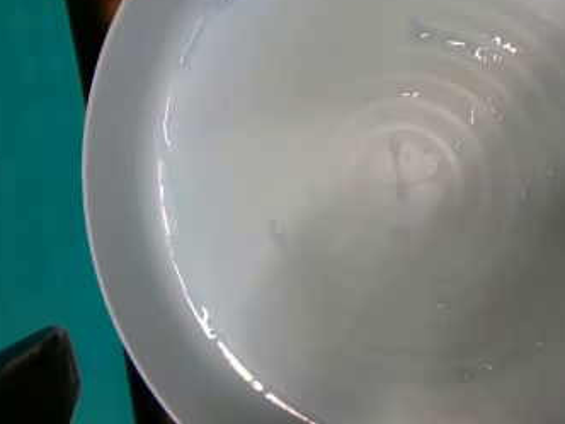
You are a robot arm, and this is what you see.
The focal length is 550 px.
To get the tool pointing straight at the plate at (465, 138), which way do I go and by how much? A rough figure will do. Answer: 4 centimetres right; 1 centimetre up
Teleop check — nudging the hand 8.8 centimetres forward, would it still be short of the plate at (465, 138)? Write 1 for yes and 0 for no. Answer: 0
